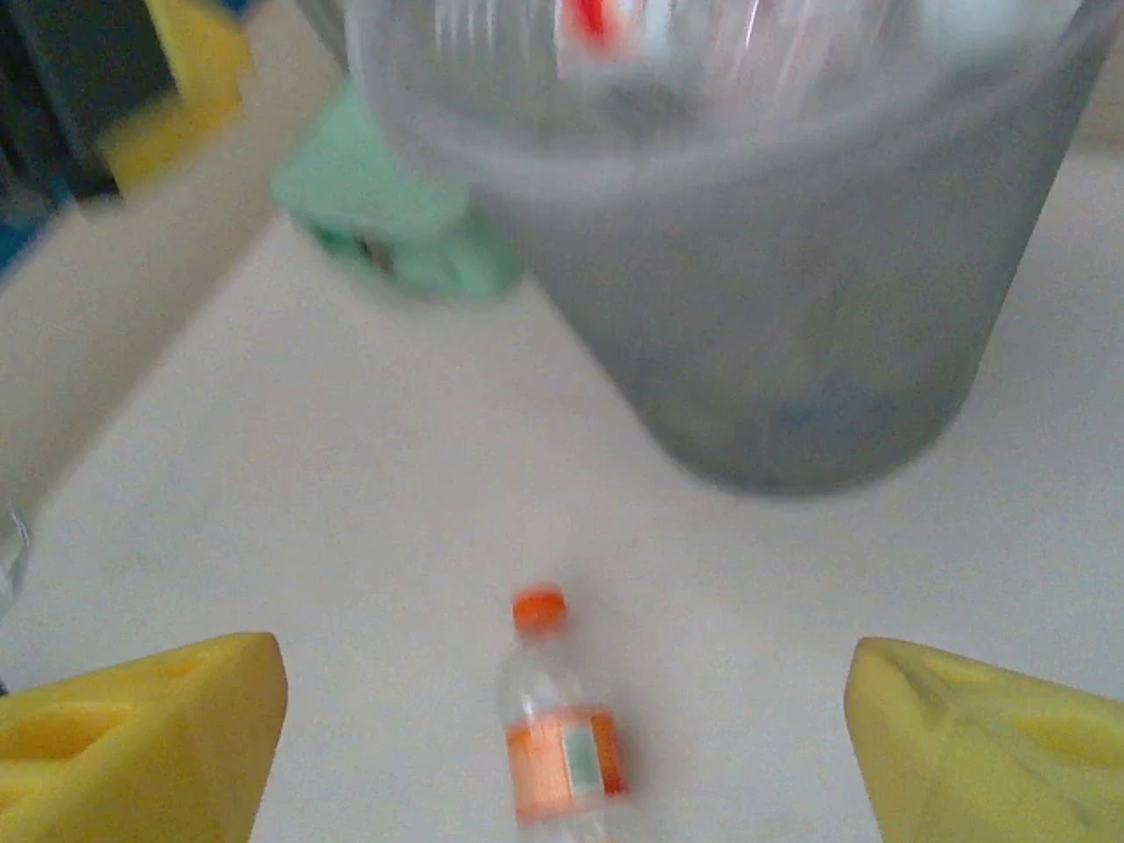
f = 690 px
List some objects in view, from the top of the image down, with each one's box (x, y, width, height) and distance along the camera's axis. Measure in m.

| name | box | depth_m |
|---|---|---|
| gray trash bin | [349, 0, 775, 494] | 0.230 |
| clear plastic bottle | [499, 585, 140, 258] | 0.317 |

